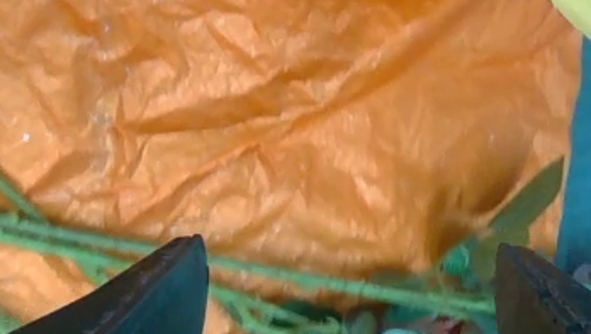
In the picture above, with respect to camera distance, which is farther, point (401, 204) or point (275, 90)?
point (401, 204)

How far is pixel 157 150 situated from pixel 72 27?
54 mm

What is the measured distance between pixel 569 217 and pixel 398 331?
0.490ft

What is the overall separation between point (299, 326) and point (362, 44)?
12.3 centimetres

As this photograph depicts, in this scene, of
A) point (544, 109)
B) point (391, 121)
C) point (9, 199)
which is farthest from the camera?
point (544, 109)

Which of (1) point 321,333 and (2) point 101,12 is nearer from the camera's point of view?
(2) point 101,12

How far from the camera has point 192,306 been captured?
140 mm

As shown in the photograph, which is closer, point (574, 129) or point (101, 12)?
point (101, 12)

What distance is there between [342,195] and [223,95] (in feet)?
0.249

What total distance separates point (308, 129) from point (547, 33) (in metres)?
0.141

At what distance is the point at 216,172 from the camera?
300 mm

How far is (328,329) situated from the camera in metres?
0.317

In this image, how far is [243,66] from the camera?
294 mm

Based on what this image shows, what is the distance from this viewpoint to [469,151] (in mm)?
365

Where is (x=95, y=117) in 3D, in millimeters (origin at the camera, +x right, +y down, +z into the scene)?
(-72, -18, 274)

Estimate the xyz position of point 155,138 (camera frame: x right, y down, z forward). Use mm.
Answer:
(-52, -11, 285)

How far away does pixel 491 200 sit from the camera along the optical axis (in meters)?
0.377

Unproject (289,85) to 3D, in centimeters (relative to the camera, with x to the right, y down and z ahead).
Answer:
(-0.2, -3.3, 30.2)

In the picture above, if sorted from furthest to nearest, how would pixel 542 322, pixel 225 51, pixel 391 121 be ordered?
pixel 391 121 → pixel 225 51 → pixel 542 322

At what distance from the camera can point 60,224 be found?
10.87 inches

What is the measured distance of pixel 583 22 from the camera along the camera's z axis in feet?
0.564

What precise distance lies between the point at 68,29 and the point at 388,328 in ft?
0.606

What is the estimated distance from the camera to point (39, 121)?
0.872ft
